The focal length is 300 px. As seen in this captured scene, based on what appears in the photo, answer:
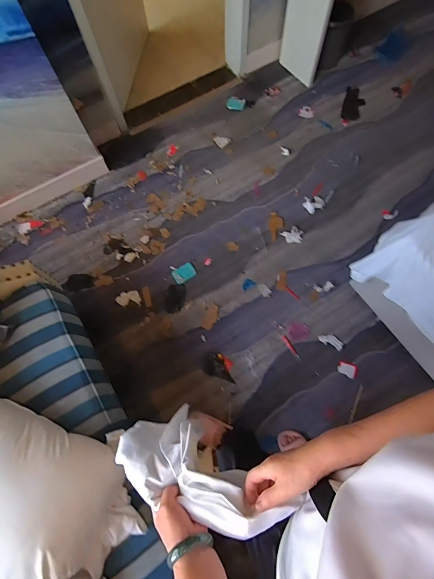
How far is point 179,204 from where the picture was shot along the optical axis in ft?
5.132

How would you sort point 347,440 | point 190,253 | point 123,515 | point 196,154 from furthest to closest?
point 196,154
point 190,253
point 123,515
point 347,440

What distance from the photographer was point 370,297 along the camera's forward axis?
123.7cm

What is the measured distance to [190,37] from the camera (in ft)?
5.925

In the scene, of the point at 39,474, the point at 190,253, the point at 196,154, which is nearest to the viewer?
the point at 39,474

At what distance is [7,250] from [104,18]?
1.507m

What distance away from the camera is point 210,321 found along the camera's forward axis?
4.416 ft

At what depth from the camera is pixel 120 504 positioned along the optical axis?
2.588 ft

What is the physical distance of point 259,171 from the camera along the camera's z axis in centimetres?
164.2

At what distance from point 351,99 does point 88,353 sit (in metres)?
1.973

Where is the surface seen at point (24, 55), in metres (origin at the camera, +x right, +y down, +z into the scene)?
(-0.704, -0.856, 1.108)

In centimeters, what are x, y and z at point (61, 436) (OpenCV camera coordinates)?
(-39.8, 37.3, 77.3)

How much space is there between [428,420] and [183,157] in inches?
63.00

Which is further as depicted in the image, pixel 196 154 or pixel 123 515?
pixel 196 154

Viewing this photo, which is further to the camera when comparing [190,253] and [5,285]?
[190,253]

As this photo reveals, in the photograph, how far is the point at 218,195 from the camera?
5.193ft

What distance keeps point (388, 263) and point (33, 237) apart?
1590mm

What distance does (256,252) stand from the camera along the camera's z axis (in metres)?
1.458

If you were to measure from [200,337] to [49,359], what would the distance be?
585 millimetres

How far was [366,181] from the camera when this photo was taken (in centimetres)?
152.4

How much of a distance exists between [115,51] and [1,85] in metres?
1.119

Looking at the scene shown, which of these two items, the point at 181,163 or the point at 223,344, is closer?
the point at 223,344

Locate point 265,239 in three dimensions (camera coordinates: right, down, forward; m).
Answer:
(0.237, -0.245, 1.492)
